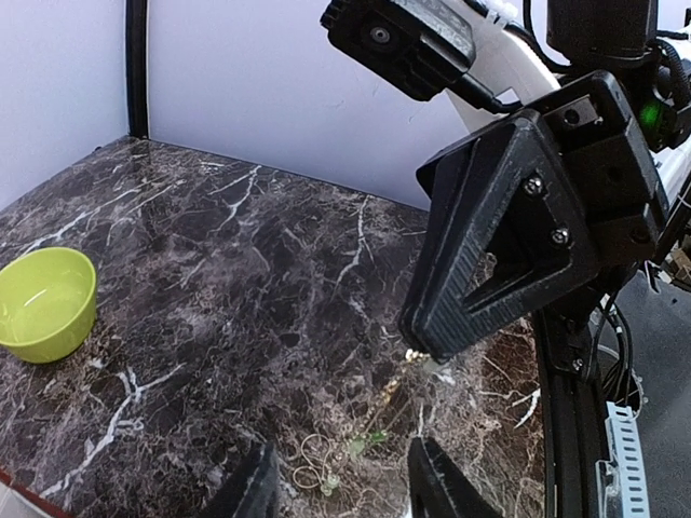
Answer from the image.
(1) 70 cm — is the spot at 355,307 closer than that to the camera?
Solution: yes
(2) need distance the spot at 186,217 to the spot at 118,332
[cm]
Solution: 18.3 cm
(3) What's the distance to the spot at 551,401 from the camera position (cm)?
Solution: 29.3 cm
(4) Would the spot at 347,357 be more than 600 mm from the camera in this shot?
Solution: no
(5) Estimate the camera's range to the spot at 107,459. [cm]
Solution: 19.8 cm
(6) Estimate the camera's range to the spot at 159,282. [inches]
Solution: 13.3 in
